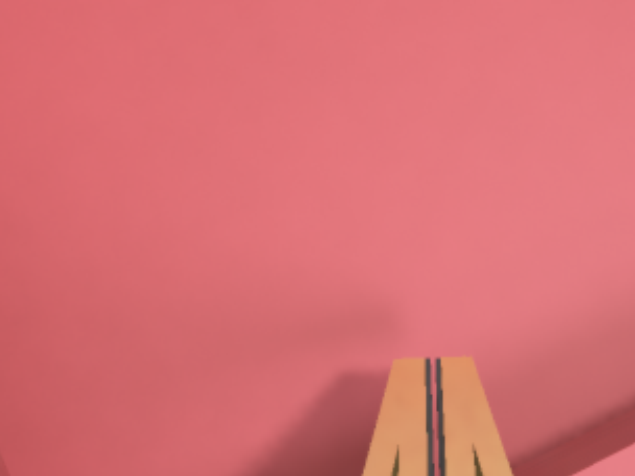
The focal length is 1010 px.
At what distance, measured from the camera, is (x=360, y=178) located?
0.157 metres

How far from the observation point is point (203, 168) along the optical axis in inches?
6.07

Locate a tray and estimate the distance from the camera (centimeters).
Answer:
(364, 138), 15.8 centimeters

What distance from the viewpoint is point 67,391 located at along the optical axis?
0.485ft

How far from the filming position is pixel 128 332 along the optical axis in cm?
15.0

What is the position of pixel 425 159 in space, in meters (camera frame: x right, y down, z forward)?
(0.017, -0.012, 0.158)

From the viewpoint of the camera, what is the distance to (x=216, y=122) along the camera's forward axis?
155mm

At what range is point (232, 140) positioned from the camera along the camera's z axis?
155 millimetres

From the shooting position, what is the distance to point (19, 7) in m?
0.155

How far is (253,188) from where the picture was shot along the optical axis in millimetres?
155

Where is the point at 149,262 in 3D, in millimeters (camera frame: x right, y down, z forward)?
(-24, 4, 151)
